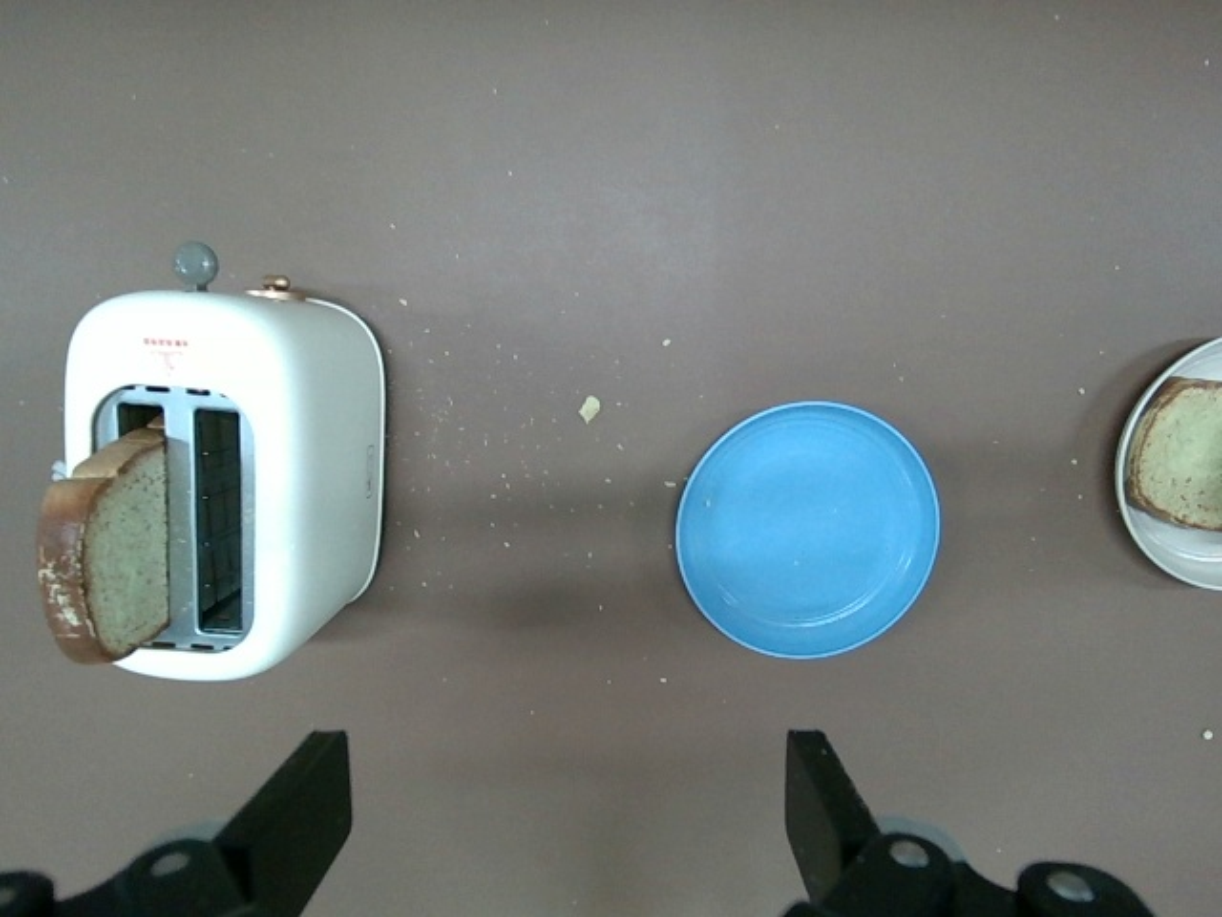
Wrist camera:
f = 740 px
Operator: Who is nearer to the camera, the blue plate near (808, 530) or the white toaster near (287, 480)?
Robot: Between the blue plate near (808, 530) and the white toaster near (287, 480), the lens is nearest to the white toaster.
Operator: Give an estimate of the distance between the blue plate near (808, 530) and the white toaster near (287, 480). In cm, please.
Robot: The real-world distance between the blue plate near (808, 530) and the white toaster near (287, 480) is approximately 37.0 centimetres.
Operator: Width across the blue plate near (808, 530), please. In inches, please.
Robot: Width-wise, the blue plate near (808, 530) comes in at 7.8 inches.
